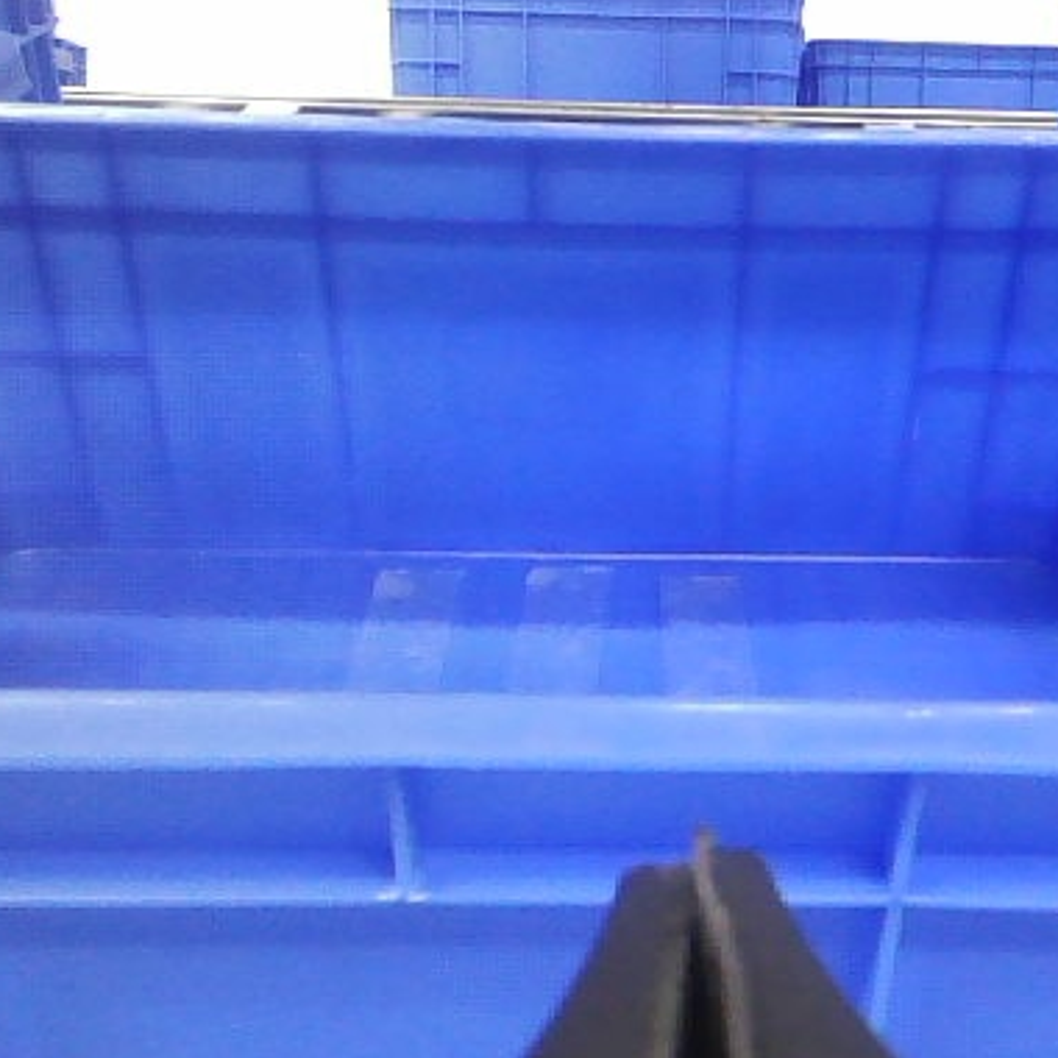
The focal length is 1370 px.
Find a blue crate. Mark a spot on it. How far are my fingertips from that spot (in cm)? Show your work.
Where the fingertips would meet: pixel (703, 962), depth: about 11.7 cm
Blue crate: pixel (469, 34), depth: about 142.1 cm
Ahead = object depth - fingertip depth = 142.1 - 11.7 = 130.4 cm
Right of the fingertips: about -20.8 cm
Down from the fingertips: about -60.0 cm
Total distance = sqrt(ahead^2 + right^2 + down^2) = sqrt(130.4^2 + (-20.8)^2 + (-60.0)^2) = 145.0 cm
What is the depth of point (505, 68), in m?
1.43
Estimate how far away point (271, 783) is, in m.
0.18
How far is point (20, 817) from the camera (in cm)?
18.3
